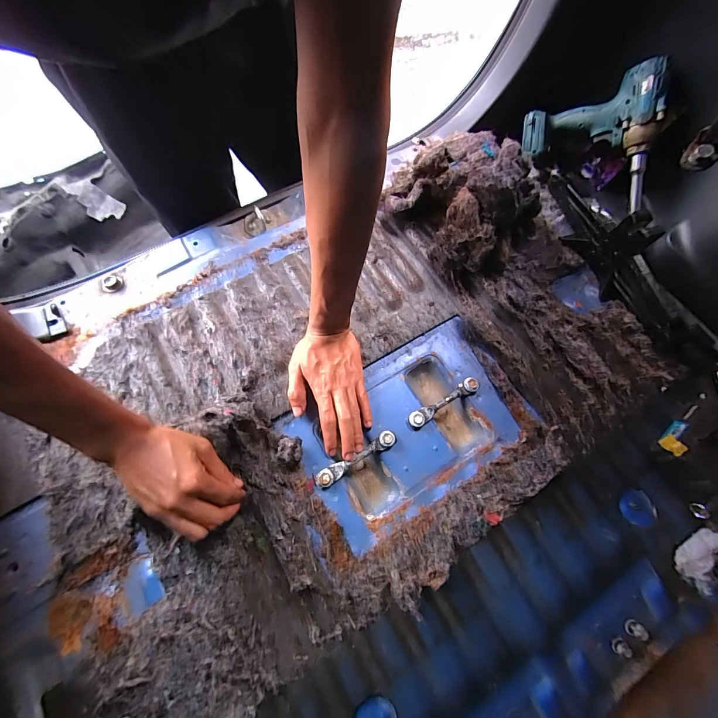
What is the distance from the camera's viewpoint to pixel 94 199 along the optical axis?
3.948 feet

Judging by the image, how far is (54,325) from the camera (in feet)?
1.689

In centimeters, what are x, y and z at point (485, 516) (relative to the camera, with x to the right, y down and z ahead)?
(16.2, 20.2, 43.8)

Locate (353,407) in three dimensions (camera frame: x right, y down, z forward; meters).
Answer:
(-0.008, 0.068, 0.474)

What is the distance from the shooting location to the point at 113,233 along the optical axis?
1.318 meters

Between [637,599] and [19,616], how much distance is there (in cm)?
75.0

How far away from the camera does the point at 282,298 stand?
0.545 m

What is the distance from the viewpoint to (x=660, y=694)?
0.432 m

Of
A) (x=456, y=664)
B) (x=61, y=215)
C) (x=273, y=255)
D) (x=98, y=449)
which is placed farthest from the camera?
(x=61, y=215)

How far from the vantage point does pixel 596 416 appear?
1.609ft

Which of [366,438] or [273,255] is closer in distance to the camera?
[366,438]

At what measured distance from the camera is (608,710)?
418 millimetres

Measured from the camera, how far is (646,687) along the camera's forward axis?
0.432 meters

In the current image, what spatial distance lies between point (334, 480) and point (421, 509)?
0.121 meters

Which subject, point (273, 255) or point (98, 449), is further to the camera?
point (273, 255)

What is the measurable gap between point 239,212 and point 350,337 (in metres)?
0.341

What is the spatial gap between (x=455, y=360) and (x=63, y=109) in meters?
2.198

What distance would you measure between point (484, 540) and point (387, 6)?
52.0cm

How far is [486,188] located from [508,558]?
1.624 ft

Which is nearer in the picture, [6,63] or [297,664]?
[297,664]

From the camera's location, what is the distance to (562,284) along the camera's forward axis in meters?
0.586

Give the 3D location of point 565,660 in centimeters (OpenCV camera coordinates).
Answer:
(24.8, 36.2, 40.9)

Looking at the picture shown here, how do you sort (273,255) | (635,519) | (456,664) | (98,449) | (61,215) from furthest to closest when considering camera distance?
1. (61,215)
2. (273,255)
3. (635,519)
4. (456,664)
5. (98,449)
